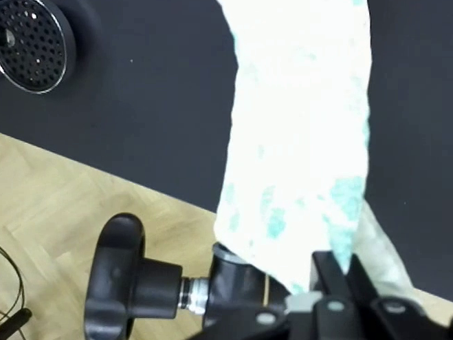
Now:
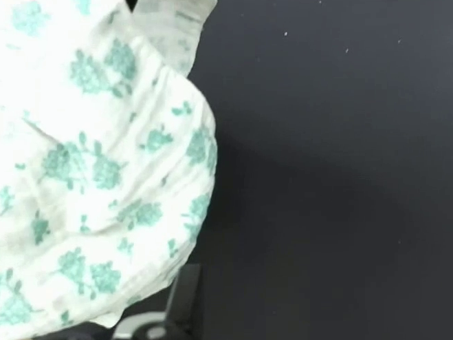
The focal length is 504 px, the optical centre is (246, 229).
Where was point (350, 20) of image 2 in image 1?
out of view
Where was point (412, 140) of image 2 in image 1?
out of view
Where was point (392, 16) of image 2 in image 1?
out of view
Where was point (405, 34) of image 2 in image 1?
out of view
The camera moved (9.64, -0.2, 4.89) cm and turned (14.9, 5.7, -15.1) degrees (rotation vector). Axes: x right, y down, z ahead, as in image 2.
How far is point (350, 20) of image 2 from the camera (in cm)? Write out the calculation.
Same point in image 1: out of view, so can't triangulate
Depth by eye ≈ 34.5 cm
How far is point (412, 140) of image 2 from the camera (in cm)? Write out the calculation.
Same point in image 1: out of view, so can't triangulate
Depth by eye ≈ 34.2 cm
